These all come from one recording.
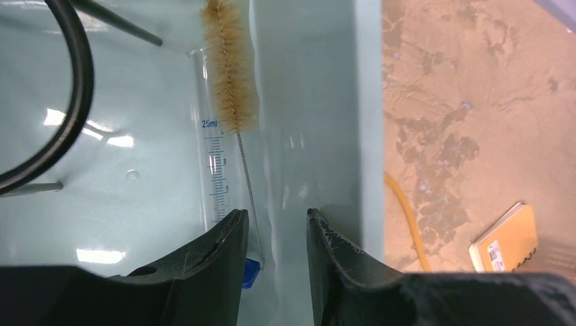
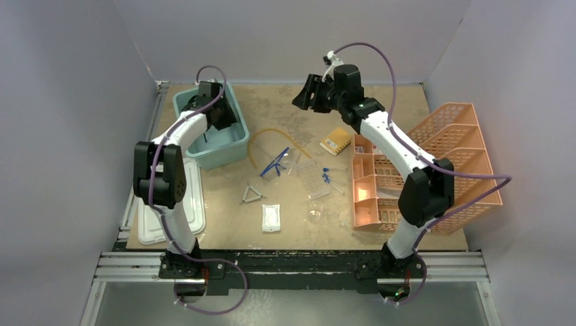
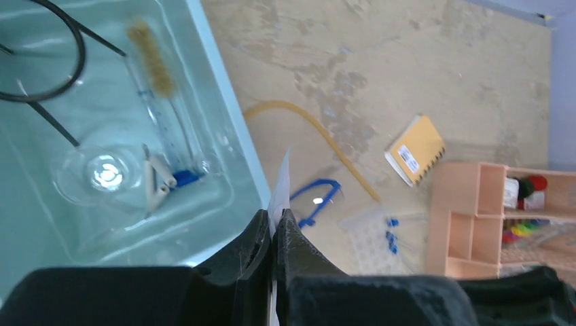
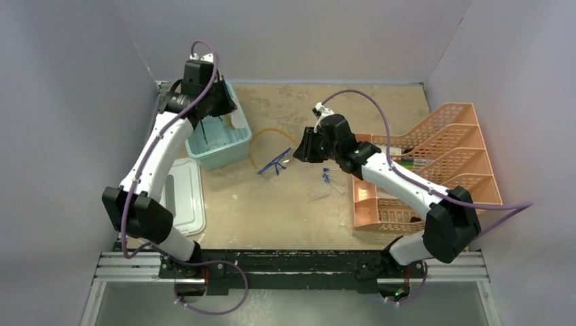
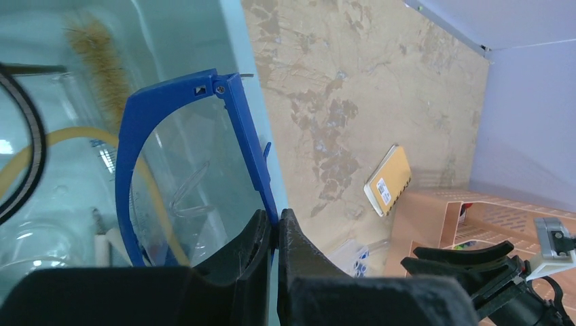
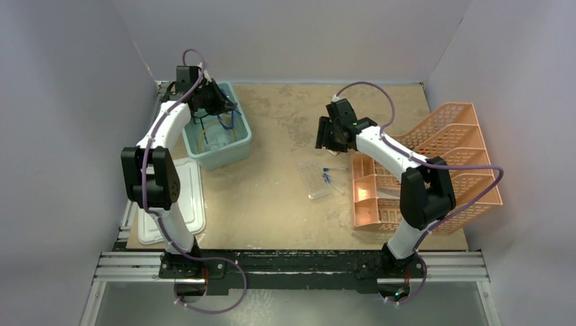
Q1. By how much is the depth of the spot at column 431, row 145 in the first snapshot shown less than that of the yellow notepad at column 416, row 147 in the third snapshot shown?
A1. 18.7 centimetres

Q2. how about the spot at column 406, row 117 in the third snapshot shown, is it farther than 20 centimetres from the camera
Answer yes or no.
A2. yes

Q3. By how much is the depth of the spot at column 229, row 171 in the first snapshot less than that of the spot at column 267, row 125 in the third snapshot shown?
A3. 18.3 centimetres

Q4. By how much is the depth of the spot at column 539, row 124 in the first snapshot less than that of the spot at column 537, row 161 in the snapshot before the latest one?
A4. 29.7 centimetres

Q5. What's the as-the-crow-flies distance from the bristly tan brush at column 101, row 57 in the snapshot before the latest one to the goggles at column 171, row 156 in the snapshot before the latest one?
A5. 9.0 centimetres

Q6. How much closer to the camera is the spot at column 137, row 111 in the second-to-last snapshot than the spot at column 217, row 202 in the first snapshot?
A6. 12.2 centimetres

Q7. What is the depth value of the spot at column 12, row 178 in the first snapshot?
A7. 8.5 centimetres

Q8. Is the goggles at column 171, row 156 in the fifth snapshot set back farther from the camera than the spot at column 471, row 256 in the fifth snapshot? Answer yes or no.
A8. no

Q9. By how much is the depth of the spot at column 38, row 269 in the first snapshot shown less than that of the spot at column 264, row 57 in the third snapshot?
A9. 37.7 centimetres

